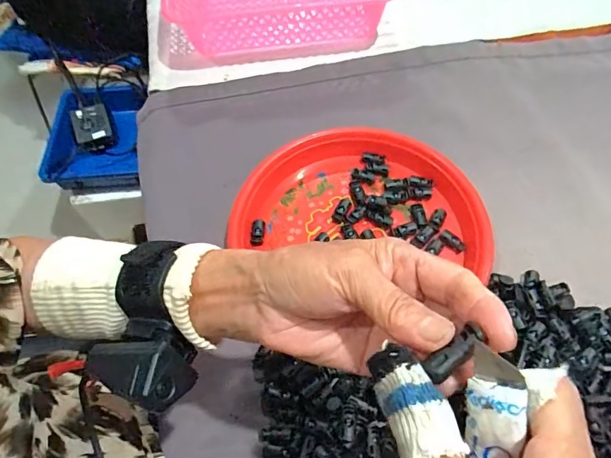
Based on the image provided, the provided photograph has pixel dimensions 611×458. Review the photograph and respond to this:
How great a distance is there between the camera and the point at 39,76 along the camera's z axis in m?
0.993

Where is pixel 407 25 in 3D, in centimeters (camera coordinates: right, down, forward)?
(15.2, -30.3, 64.0)

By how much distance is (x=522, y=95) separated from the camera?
54.1 cm

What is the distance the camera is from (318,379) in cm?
37.1

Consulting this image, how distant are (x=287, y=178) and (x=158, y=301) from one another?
10.80 inches

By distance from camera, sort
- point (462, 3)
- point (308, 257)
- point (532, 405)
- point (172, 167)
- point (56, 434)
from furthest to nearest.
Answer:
point (462, 3)
point (172, 167)
point (56, 434)
point (308, 257)
point (532, 405)

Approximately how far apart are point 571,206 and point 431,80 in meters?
0.228

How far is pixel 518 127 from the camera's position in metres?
0.518

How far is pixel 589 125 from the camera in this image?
20.58 inches

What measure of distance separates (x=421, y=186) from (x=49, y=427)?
401 mm

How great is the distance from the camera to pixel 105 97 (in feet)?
3.202

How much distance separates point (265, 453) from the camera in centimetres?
36.0

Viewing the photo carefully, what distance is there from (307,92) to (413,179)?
0.190 meters

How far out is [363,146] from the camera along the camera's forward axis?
50.3cm

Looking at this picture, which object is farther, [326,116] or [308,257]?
[326,116]

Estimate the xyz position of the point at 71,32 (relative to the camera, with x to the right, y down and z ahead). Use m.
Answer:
(-0.515, -0.431, 0.946)

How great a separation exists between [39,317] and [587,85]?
0.648 m

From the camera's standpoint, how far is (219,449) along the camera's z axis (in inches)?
14.29

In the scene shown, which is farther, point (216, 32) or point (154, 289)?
point (216, 32)

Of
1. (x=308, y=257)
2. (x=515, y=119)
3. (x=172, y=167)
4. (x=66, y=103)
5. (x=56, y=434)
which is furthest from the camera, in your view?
(x=66, y=103)

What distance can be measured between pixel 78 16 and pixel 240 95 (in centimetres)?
58.1

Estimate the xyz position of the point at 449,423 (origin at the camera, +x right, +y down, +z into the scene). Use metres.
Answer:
(0.053, 0.072, 0.159)

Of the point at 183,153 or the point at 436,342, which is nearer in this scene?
the point at 436,342
